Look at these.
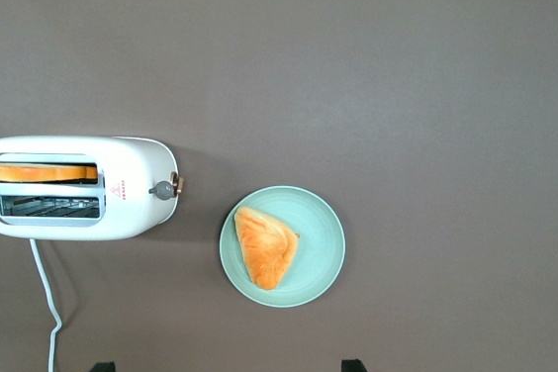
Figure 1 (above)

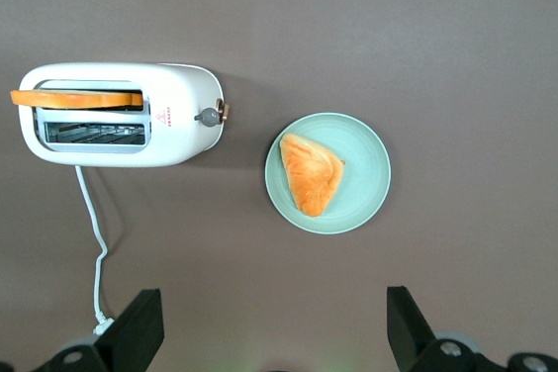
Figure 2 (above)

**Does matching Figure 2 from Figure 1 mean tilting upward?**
No.

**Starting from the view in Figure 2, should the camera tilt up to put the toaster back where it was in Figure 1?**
Yes.

